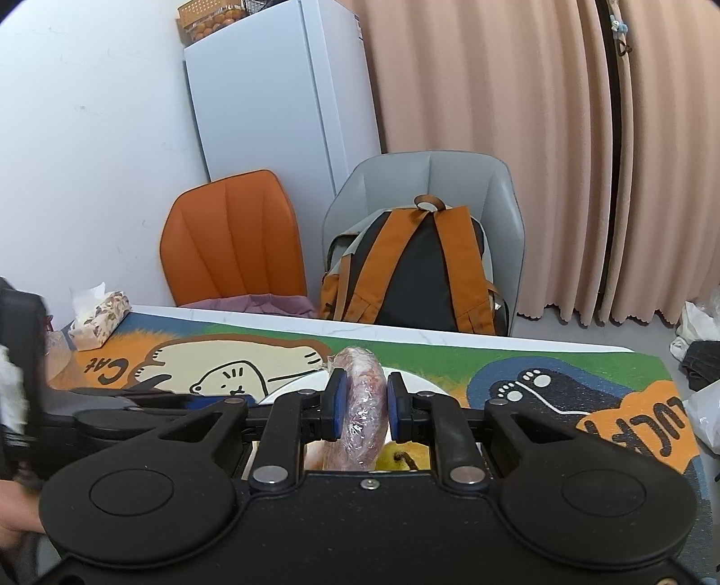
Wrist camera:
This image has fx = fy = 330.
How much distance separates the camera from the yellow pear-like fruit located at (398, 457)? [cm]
Approximately 17.9 centimetres.
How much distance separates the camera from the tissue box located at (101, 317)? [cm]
Approximately 50.1 centimetres.
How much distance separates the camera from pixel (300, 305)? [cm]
Approximately 100.4 centimetres.
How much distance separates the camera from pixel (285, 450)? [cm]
Approximately 6.5 centimetres.
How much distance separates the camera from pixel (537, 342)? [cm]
Approximately 36.8 centimetres.
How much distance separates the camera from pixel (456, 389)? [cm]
Approximately 33.0 centimetres.
